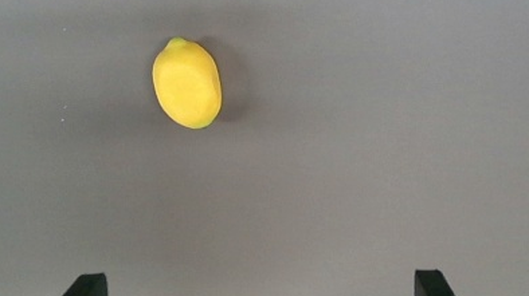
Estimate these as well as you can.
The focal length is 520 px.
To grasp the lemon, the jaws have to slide left.
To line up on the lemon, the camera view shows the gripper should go up.
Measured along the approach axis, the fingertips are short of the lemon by 13 in.
